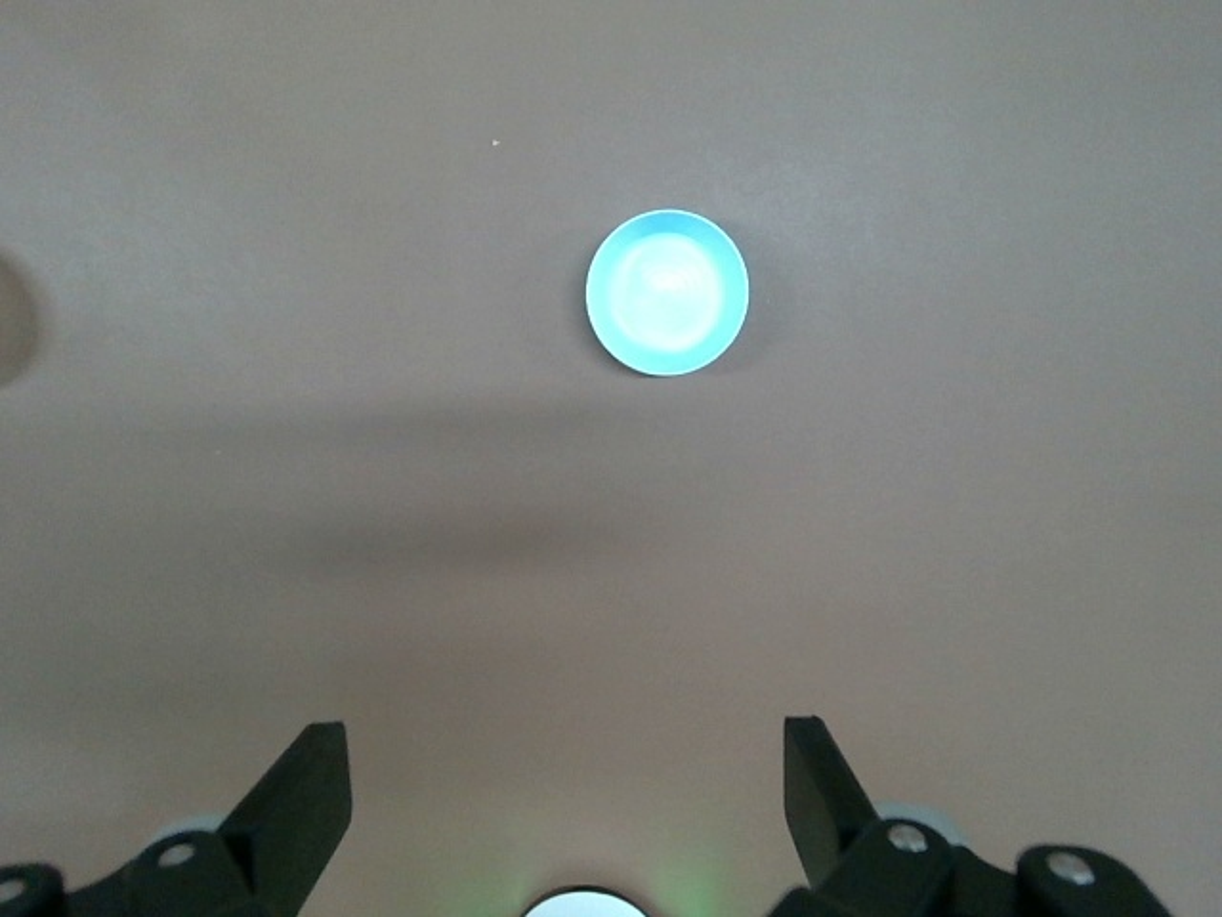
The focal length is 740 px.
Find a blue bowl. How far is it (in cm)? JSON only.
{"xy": [665, 293], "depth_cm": 57.8}
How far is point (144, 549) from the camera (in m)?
0.64
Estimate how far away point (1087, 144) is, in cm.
54.8
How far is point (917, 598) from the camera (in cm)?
62.5
